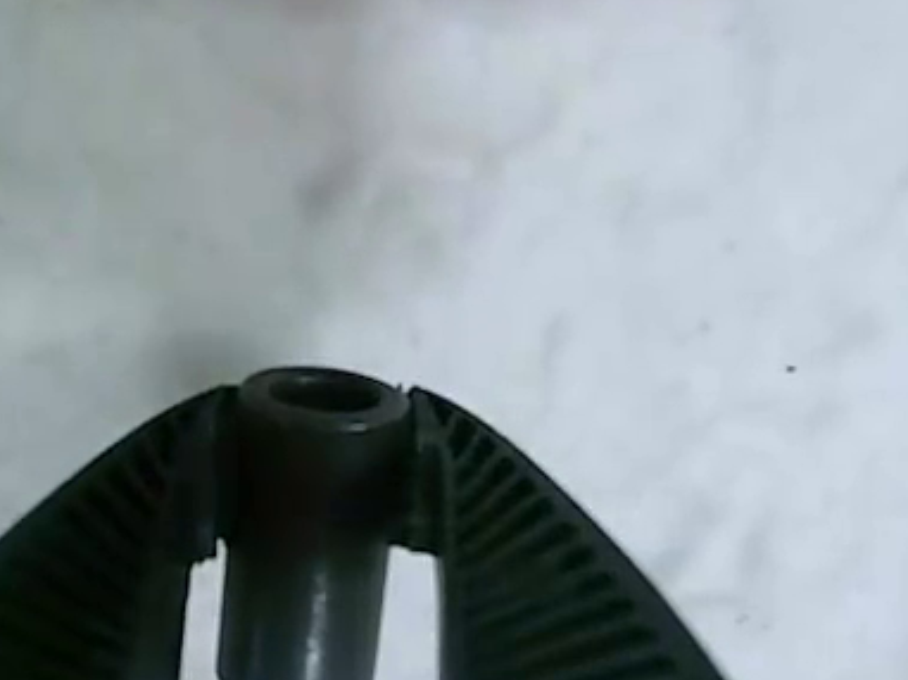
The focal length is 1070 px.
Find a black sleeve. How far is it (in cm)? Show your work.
Position in the image: (307, 607)
Edge pixels: (223, 540), (390, 548)
Apparent size = sqrt((390 - 223)^2 + (548 - 540)^2) = 167 px
True size ≈ 1.9 cm
Depth = focal length * true size / apparent size = 1070 * 1.9 / 167 = 12.2 cm
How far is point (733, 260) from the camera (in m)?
0.148
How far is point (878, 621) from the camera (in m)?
0.161
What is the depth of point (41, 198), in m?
0.140
